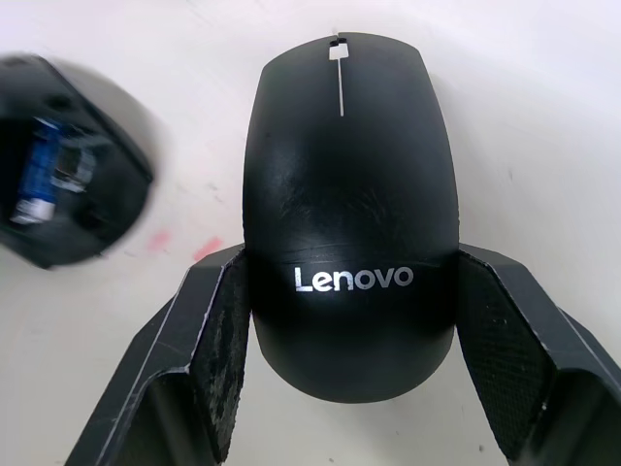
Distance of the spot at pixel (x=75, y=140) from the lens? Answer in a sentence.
The range from the camera to the spot at pixel (x=75, y=140) is 13.6 cm.

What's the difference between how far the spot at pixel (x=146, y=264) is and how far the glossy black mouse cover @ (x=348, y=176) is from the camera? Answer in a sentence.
In this image, the spot at pixel (x=146, y=264) is behind the glossy black mouse cover @ (x=348, y=176) by roughly 5.9 cm.

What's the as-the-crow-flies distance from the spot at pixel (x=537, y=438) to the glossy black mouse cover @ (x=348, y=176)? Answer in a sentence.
The estimated distance from the glossy black mouse cover @ (x=348, y=176) to the spot at pixel (x=537, y=438) is 5.9 cm.

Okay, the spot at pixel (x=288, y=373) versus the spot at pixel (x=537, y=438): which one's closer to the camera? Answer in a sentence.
The nearer to the camera, of the spot at pixel (x=288, y=373) and the spot at pixel (x=537, y=438), is the spot at pixel (x=537, y=438).

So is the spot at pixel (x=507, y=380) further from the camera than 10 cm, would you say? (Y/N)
N.

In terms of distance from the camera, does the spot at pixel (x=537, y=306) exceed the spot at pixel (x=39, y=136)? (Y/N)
N.

